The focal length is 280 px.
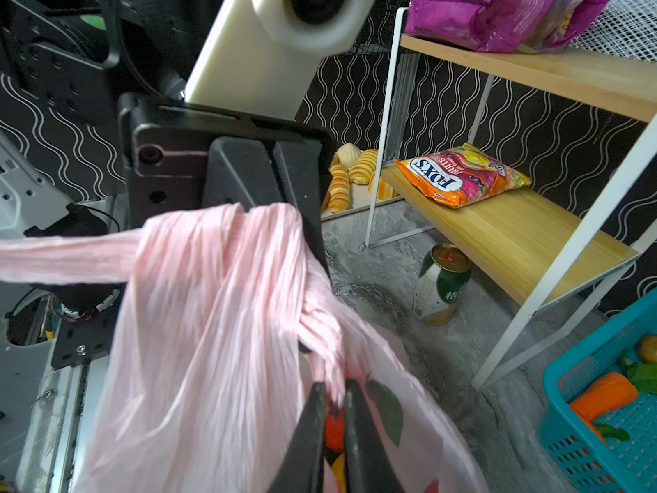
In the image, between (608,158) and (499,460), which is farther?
(608,158)

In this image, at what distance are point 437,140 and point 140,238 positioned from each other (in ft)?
2.65

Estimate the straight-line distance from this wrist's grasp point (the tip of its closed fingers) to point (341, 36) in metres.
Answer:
0.12

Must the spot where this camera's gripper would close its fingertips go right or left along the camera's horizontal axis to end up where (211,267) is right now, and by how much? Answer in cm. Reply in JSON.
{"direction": "left", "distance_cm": 3.7}

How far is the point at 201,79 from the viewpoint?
0.11 m

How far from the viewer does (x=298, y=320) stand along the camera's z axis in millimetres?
89

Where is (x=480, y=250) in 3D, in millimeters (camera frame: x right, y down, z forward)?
(178, 4, 318)

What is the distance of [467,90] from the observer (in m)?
0.64

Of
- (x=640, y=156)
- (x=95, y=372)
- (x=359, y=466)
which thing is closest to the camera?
(x=359, y=466)

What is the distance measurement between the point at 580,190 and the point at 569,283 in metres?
0.32

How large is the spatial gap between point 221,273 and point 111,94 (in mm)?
156

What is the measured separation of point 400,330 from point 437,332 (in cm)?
5.8

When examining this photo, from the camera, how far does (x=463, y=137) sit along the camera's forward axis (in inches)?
26.80

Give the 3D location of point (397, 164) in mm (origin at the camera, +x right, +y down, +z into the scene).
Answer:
(110, -122, 431)

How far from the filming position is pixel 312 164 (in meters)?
0.13

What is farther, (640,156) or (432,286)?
(432,286)

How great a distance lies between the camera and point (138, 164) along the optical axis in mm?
102

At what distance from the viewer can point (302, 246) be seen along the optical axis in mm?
97

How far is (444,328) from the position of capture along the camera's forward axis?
432mm

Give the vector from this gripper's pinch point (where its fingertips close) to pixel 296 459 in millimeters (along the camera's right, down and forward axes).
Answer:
(-8, -4, -33)

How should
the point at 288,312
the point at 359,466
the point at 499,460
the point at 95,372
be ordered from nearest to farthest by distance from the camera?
the point at 359,466 < the point at 288,312 < the point at 499,460 < the point at 95,372

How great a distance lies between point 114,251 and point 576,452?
40.9cm

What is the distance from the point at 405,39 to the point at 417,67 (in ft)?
1.66

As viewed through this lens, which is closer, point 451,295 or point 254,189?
point 254,189

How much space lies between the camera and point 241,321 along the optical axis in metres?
0.09

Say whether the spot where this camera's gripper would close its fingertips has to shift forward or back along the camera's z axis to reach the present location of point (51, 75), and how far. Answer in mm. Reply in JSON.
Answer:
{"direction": "forward", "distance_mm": 74}

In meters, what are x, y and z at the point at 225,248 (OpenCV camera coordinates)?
(-0.032, 0.001, 0.086)
